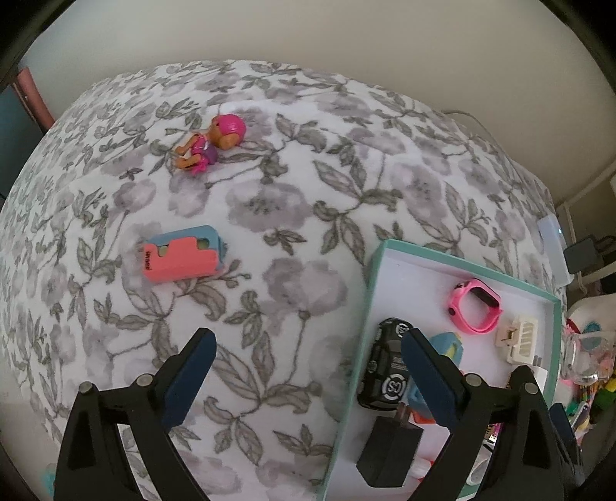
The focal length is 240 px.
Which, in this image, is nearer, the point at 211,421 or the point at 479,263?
the point at 211,421

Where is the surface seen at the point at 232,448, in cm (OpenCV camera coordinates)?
(-6.1, 15.0, 14.5)

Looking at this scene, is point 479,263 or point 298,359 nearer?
point 298,359

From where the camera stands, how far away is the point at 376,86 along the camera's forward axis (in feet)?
0.962

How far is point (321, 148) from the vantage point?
0.772 feet

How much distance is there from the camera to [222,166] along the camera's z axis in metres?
0.223

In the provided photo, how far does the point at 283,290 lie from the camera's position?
0.189 meters

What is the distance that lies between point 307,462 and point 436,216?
265 millimetres

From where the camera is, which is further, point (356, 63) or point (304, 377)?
point (356, 63)

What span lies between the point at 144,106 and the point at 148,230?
0.888 feet

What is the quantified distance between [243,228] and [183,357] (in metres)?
0.141

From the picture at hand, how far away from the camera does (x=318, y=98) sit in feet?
0.879

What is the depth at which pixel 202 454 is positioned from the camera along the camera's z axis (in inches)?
5.46

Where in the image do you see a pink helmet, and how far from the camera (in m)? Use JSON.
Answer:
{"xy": [231, 125], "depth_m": 0.202}

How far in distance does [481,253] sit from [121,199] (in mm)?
416

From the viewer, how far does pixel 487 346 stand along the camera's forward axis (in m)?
0.180

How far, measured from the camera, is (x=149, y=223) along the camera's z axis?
19.8 cm

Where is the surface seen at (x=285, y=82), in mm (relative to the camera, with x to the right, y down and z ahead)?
(-33, -276, 280)

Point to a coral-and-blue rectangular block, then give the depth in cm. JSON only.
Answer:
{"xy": [182, 254], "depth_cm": 17.1}
